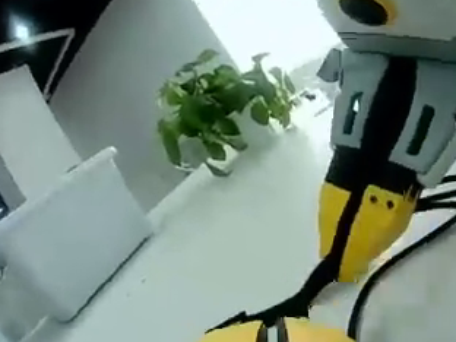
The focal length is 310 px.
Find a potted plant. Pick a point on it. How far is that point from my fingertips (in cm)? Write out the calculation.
Where the fingertips would meet: at (267, 289), depth ≈ 12.4 cm
Potted plant: at (219, 105), depth ≈ 79.1 cm
Ahead = object depth − fingertip depth = 79.1 − 12.4 = 66.7 cm
Right of the fingertips ≈ -13.9 cm
Down from the fingertips ≈ -22.0 cm
Distance = √(ahead² + right² + down²) = √(66.7² + (-13.9)² + (-22.0)²) = 71.6 cm
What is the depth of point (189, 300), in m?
0.314
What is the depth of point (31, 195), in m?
2.035
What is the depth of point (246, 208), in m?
0.490
